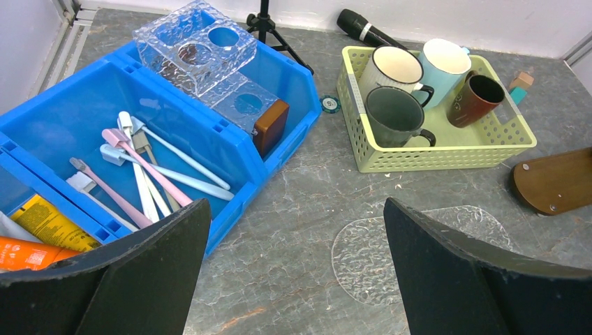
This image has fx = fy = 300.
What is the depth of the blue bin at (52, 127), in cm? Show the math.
Actual size ~ 24.5 cm
Edges: (92, 64), (253, 197)
Size in pixels = sqrt((253 - 92)**2 + (197 - 64)**2) = 209 px
Distance from the camera = focal length * actual size / size in pixels = 300 * 24.5 / 209 = 35.2 cm
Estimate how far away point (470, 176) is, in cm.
52.4
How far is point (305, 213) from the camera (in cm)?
43.2
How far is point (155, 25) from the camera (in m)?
0.347
